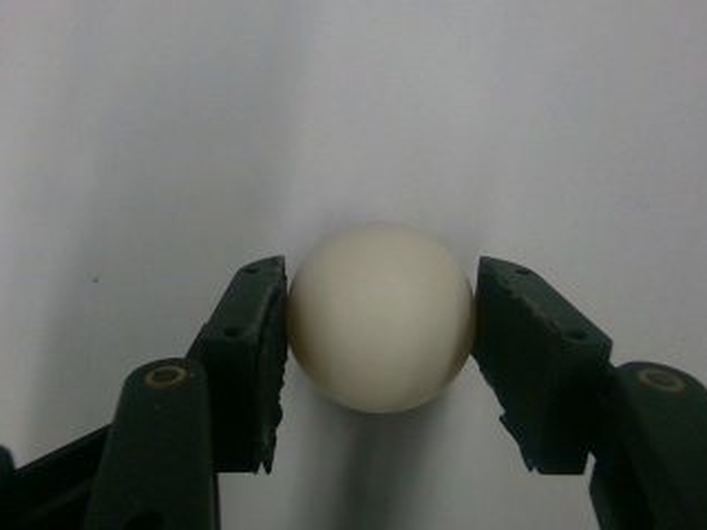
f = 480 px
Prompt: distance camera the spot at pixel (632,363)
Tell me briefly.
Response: 7.0 cm from the camera.

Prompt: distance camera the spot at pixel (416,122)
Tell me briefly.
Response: 12.8 cm from the camera.

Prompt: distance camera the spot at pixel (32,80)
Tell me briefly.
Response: 13.0 cm from the camera.

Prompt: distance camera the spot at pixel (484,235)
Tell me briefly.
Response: 12.6 cm from the camera.

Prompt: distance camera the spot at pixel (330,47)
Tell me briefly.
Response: 12.9 cm from the camera.

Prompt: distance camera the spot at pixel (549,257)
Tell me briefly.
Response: 12.6 cm from the camera.

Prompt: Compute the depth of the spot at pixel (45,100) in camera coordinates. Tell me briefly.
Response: I'd say 13.0 cm.

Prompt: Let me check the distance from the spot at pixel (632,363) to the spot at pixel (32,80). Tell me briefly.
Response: Around 15.8 cm, point to point.

